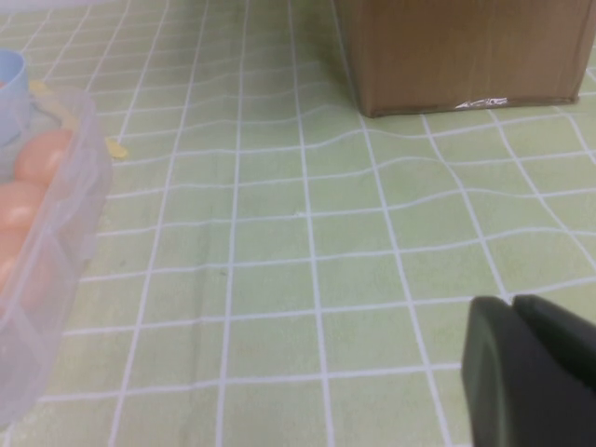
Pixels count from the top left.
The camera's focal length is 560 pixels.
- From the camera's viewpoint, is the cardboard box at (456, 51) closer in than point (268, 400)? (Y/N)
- N
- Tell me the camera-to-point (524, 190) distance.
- 341 mm
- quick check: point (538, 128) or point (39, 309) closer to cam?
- Point (39, 309)
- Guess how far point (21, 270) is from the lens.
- 251 mm
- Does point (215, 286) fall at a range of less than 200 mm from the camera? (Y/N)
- N
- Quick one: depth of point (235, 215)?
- 353 mm
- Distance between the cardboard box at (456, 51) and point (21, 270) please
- 301 mm
